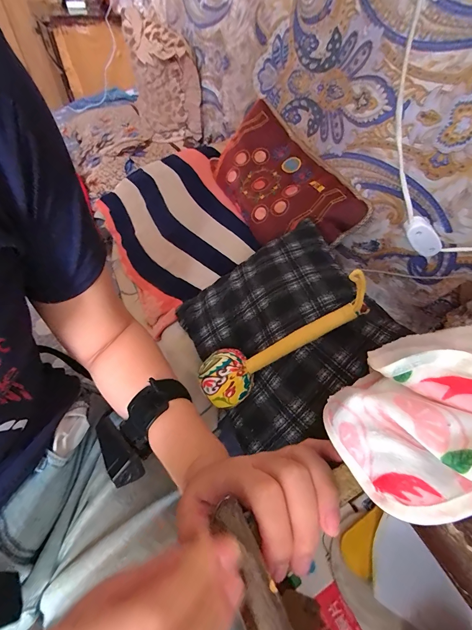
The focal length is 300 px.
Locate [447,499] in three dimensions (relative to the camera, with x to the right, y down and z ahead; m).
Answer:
(0.095, 0.082, 0.133)

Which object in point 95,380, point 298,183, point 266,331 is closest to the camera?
point 95,380

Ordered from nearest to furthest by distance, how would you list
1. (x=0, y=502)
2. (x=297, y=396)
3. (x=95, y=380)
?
1. (x=0, y=502)
2. (x=95, y=380)
3. (x=297, y=396)

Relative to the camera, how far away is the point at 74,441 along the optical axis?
1.053 ft

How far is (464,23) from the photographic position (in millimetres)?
367

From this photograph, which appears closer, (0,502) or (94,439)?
(0,502)

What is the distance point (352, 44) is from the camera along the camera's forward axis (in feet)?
1.61

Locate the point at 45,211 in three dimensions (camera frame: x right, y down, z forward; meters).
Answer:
(-0.134, -0.073, 0.210)

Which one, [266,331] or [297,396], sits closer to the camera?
[297,396]

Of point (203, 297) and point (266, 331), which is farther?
point (203, 297)

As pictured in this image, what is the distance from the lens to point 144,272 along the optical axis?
0.67 metres

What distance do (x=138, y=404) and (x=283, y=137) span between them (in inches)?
24.94

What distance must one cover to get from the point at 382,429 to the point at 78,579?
30.3 centimetres

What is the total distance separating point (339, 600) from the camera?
0.685 feet

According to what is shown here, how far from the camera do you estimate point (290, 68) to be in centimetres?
60.7

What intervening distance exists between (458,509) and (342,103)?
60.9 centimetres

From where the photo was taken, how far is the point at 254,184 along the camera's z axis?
63.6cm

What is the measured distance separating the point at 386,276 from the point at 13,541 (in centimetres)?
60.7

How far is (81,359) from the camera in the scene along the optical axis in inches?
13.39

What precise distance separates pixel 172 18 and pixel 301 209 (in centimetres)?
91.8

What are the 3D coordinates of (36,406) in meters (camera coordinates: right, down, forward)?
(-0.191, 0.088, 0.286)

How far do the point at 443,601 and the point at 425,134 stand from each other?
0.52 meters

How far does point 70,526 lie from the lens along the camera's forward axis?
0.30 meters
